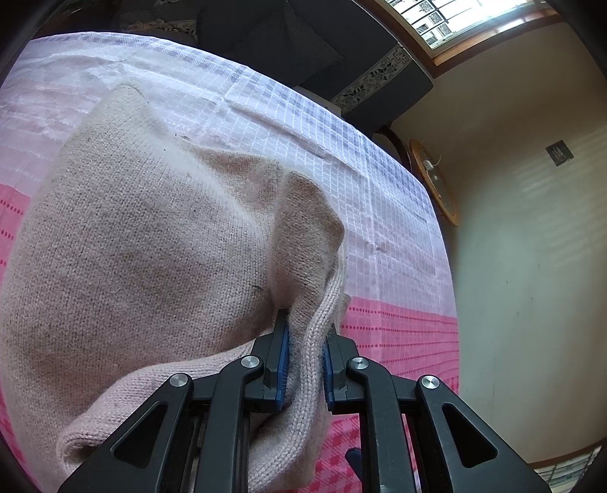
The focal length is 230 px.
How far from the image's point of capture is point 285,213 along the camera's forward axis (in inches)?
4.37

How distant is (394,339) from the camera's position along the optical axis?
0.915ft

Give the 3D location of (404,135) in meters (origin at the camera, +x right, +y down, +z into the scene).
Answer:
(0.606, -0.733, 1.181)

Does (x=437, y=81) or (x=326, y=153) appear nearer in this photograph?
(x=326, y=153)

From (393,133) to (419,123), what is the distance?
34.2 cm

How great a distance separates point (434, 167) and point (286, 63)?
95.0cm

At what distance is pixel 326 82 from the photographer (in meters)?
0.815

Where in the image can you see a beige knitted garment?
(144, 258)

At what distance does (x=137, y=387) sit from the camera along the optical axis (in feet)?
0.218

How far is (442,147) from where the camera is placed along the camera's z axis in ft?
4.124

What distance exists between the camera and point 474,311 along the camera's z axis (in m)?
1.072

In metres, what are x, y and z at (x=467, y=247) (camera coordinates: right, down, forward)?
(1.013, -0.053, 1.192)

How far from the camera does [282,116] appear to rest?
0.269 metres

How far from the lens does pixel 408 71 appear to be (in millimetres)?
741

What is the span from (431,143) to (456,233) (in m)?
0.610

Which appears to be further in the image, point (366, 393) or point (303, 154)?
point (303, 154)

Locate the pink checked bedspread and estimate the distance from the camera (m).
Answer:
(398, 334), 0.288 m

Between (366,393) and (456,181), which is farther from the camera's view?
(456,181)

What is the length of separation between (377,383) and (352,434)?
0.199m

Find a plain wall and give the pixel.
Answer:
(531,266)
